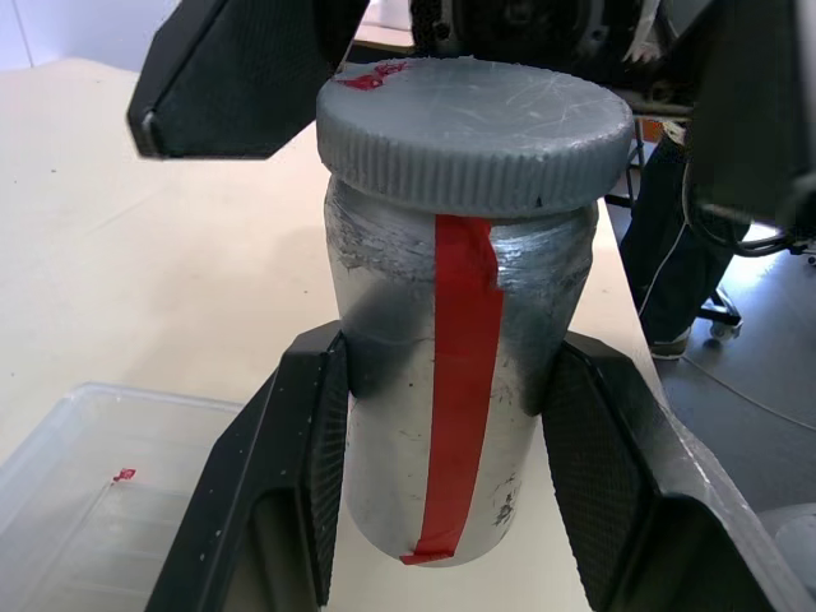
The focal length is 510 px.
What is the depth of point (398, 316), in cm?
7.2
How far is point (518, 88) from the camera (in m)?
0.077
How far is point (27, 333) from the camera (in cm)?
24.6
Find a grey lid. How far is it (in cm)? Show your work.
Position in the image: (463, 134)
Endpoints: (317, 129), (628, 144)
Apparent size = √((628 − 317)² + (144 − 129)²) = 311 px
Physical size ≈ 4.1 cm
Depth = focal length × physical size ÷ apparent size = 510 × 4.1 ÷ 311 = 6.7 cm
